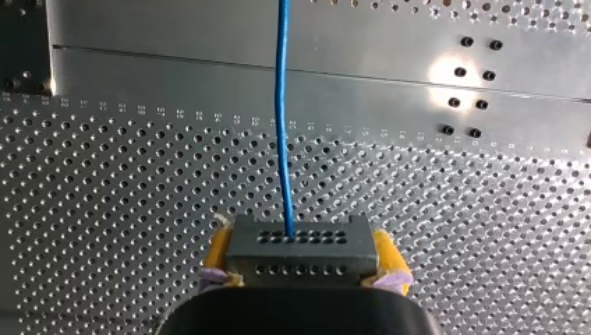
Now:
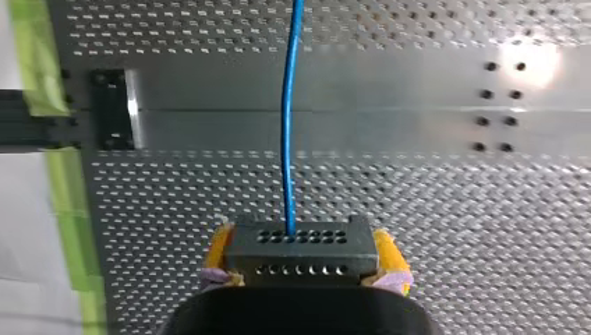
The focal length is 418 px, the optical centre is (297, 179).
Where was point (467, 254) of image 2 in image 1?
[424, 246]
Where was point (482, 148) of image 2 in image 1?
[450, 131]
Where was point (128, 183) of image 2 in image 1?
[39, 138]
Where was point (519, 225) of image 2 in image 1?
[478, 217]
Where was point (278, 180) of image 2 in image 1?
[224, 150]
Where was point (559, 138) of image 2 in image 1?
[527, 127]
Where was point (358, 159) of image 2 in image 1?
[319, 132]
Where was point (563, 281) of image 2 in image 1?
[517, 280]
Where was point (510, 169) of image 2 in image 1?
[476, 156]
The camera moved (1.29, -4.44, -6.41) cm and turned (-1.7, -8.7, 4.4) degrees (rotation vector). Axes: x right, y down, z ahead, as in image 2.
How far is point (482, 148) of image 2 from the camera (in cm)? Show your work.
Same point in image 1: (450, 131)
Lens distortion: small
With the camera's turn undone = (450, 131) rotated by (1.7, 8.7, -4.4) degrees = (523, 99)
Parallax in y = 99 - 148 = -49 px
Pixels from centre = 99 - 179 = -80 px
Depth = (focal length * move down - pixels from centre * move ahead) / parallax = (418 * (-4.44) - (-80) * (-6.41)) / (-49) = (-1855.92 - 512.8) / (-49) = -2368.72 / (-49) = 48.3 cm
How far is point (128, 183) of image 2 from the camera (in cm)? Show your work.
Same point in image 1: (39, 138)
Lens distortion: small
With the camera's turn undone = (39, 138) rotated by (1.7, 8.7, -4.4) degrees = (117, 145)
Parallax in y = 145 - 183 = -38 px
Pixels from centre = 145 - 179 = -34 px
Depth = (focal length * move down - pixels from centre * move ahead) / parallax = (418 * (-4.44) - (-34) * (-6.41)) / (-38) = (-1855.92 - 217.94) / (-38) = -2073.86 / (-38) = 54.6 cm
